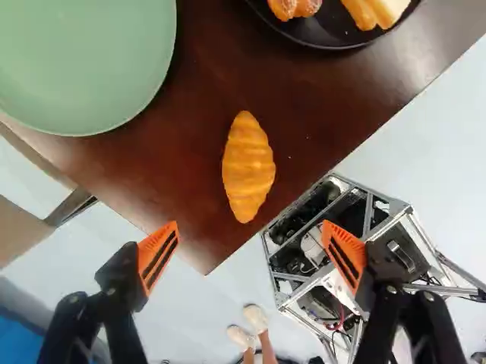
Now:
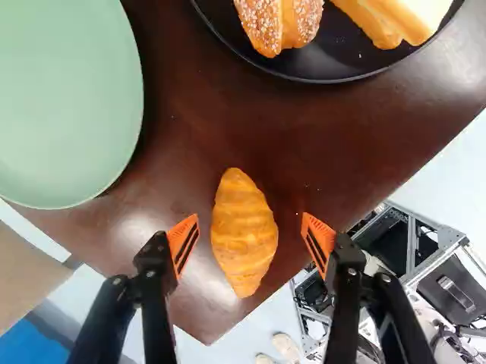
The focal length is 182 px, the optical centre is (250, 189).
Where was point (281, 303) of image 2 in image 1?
[253, 277]
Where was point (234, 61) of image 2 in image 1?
[252, 20]
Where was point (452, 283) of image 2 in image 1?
[398, 246]
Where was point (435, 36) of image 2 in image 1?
[398, 23]
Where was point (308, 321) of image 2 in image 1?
[280, 281]
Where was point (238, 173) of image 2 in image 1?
[249, 115]
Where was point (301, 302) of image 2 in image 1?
[275, 268]
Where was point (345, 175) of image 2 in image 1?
[328, 127]
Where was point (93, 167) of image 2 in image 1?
[117, 98]
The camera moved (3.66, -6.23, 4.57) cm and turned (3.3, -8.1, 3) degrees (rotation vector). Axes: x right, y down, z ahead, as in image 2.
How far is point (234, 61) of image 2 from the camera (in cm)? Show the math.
Match in image 1: (252, 20)
Lens distortion: small
Without the rotation = (252, 20) rotated by (-3.3, 8.1, -3) degrees = (269, 37)
Parallax in x = 269 − 234 = 35 px
Pixels from centre = 269 − 250 = 19 px
Depth = (focal length × move right − pixels from centre × move ahead) / parallax = (182 × 3.66 − 19 × 4.57) / 35 = (666.12 − 86.83) / 35 = 579.29 / 35 = 16.6 cm
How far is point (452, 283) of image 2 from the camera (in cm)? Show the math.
Match in image 1: (398, 246)
Lens distortion: too large to triangulate
Depth ≈ 49.3 cm
